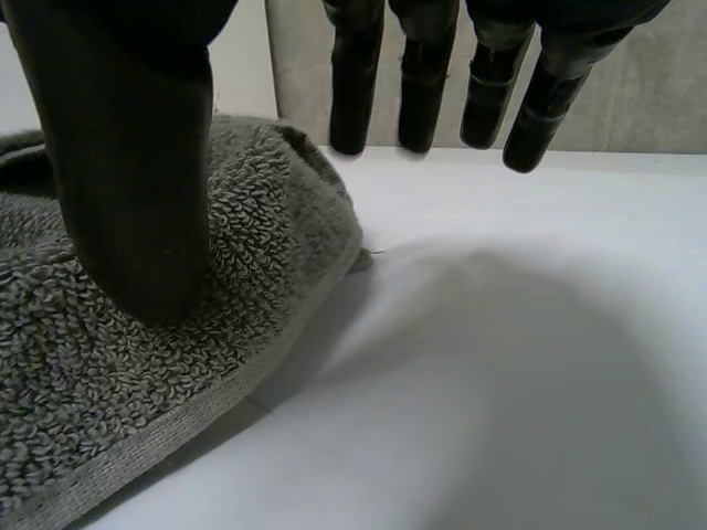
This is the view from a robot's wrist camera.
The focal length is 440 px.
Can you tell how far point column 694, row 139 is from the camera (centimeters)?
=> about 46.0cm
Point column 328, row 98 — depth (centimeters)?
=> about 76.7cm
How far from point column 673, row 43 is point column 662, row 152 (centimeters)?
=> about 11.1cm
I'd like the distance from the camera to point column 447, row 83. Give it in centimeters.
=> about 61.6cm
